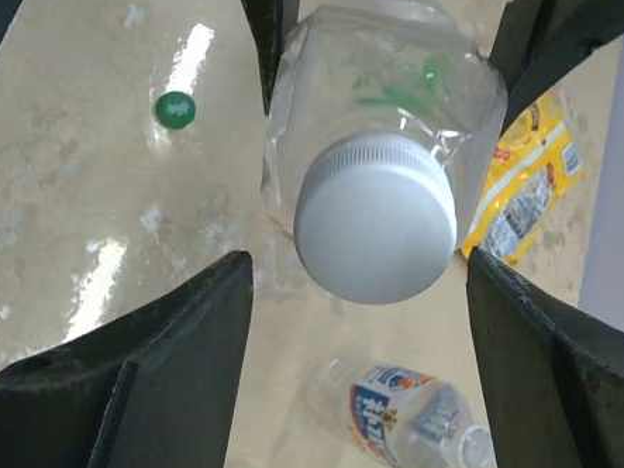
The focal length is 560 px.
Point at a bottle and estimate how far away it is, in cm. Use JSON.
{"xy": [388, 103], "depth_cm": 16.5}
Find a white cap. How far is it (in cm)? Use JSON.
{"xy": [375, 207], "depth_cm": 12.6}
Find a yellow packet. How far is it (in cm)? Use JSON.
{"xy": [535, 167], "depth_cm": 66.5}
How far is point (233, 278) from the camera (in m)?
0.126
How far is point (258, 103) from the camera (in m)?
0.496
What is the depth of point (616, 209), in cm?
76.1
